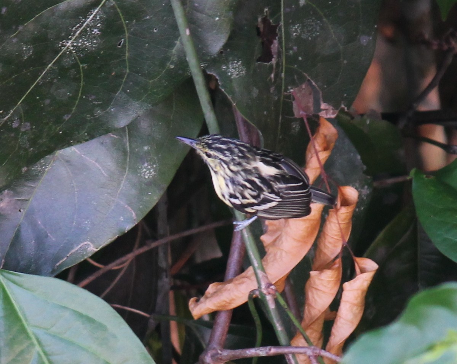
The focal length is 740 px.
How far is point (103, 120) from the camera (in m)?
0.30
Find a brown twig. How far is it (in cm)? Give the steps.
Location: (151, 247)
Edges: (79, 283), (230, 219)
Span in the image = sqrt((230 - 79)^2 + (283 - 219)^2) = 164 px
Physical span: about 8.0 cm
Depth = focal length * physical span / span in the image = 740 * 8.0 / 164 = 36.1 cm
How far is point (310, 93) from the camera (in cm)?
33.8
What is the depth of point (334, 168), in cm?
35.9
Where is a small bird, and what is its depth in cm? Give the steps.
Location: (256, 179)
Edges: (175, 137), (333, 204)
Span in the image = sqrt((333 - 175)^2 + (204 - 137)^2) = 172 px
Physical span: about 7.9 cm
Depth = focal length * physical span / span in the image = 740 * 7.9 / 172 = 34.0 cm
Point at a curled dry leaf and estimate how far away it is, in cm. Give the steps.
Location: (275, 244)
Edges: (195, 318), (336, 134)
Span in the image = sqrt((336 - 195)^2 + (318 - 134)^2) = 232 px
Physical span: about 9.6 cm
Depth = focal length * physical span / span in the image = 740 * 9.6 / 232 = 30.6 cm
